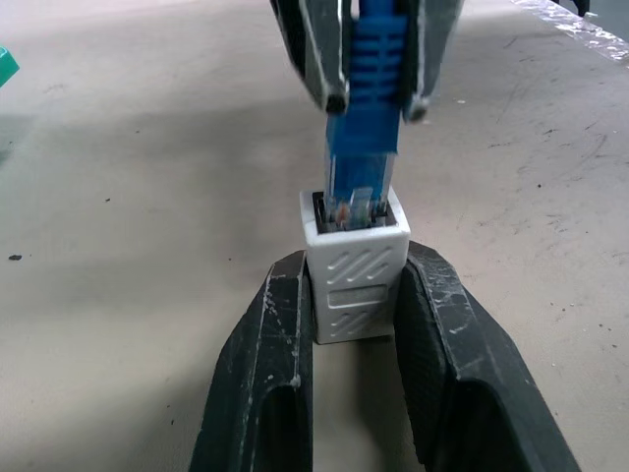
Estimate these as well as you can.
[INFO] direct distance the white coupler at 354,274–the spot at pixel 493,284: 0.044 metres
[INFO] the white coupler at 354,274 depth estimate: 0.080 metres
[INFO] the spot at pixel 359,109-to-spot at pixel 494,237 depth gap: 0.045 metres
